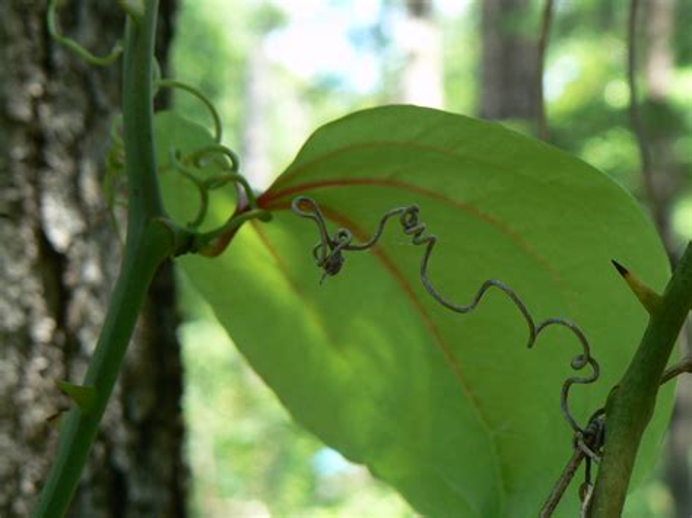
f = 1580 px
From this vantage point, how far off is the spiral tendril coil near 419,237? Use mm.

I'd estimate 237 mm.

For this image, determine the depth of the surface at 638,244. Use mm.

It's 227 mm away.

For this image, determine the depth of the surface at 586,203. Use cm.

Maybe 22.7 cm.

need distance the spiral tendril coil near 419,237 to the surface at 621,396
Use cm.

It comes to 5.3 cm.

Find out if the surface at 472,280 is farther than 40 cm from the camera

No

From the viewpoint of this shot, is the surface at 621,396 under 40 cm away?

Yes

